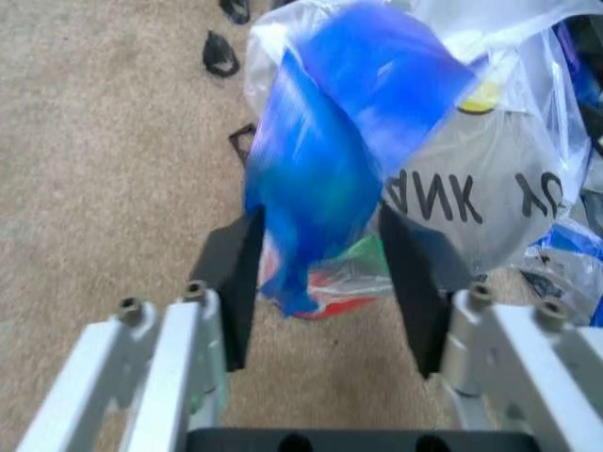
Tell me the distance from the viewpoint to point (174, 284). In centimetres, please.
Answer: 37.5 centimeters.
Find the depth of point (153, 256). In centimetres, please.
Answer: 37.6 centimeters.
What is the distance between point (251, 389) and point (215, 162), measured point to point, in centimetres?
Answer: 23.7 centimeters.
